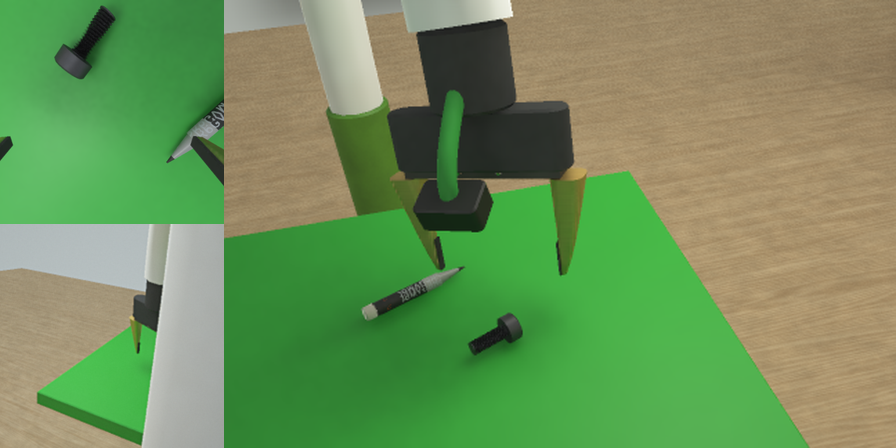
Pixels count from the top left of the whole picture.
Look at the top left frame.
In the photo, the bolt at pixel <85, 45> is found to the left of the gripper.
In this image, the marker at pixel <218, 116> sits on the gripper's right.
